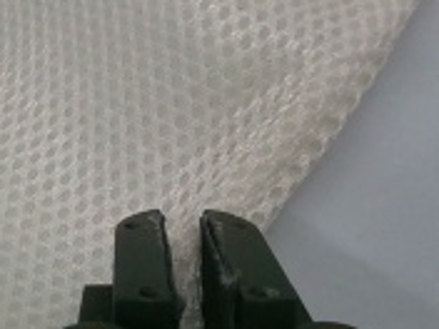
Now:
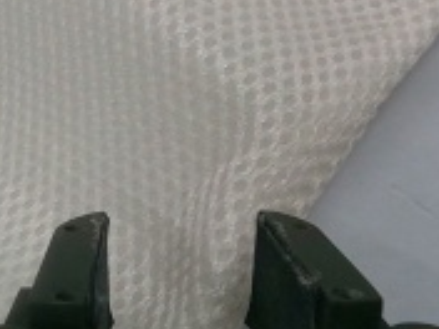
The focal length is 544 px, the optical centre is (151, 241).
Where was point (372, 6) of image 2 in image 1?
out of view
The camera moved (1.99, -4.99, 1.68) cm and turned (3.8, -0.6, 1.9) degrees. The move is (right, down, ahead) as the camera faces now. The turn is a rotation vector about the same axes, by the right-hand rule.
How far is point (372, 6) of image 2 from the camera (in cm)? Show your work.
Same point in image 1: out of view, so can't triangulate
Depth ≈ 11.9 cm
